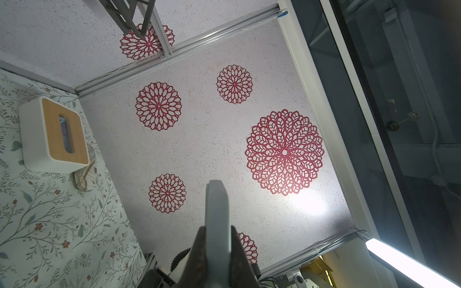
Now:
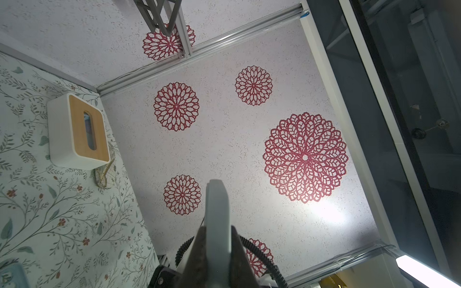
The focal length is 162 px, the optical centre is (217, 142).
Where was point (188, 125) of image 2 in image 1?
[171, 125]
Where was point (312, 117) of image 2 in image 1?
[290, 113]
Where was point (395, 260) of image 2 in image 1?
[365, 243]
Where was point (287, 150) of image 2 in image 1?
[268, 146]
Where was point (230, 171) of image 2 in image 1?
[214, 168]
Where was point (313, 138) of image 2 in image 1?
[292, 134]
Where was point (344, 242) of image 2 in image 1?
[322, 229]
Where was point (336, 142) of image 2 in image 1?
[312, 137]
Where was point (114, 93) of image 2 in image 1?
[93, 93]
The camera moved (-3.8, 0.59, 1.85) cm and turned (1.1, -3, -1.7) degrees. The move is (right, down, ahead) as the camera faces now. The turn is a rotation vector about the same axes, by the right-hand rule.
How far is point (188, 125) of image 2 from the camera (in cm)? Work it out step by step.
Same point in image 1: (171, 125)
Lens distortion: small
With the camera's turn undone = (171, 125) rotated by (-1.1, 3, 1.7) degrees = (181, 127)
Shift in x = 181 - 188 = -7 px, too small to triangulate
Depth by eye ≈ 74.0 cm
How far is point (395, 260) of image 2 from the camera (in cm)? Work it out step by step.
Same point in image 1: (365, 243)
Lens distortion: small, but non-square pixels can throw off triangulation
Depth by eye ≈ 65.5 cm
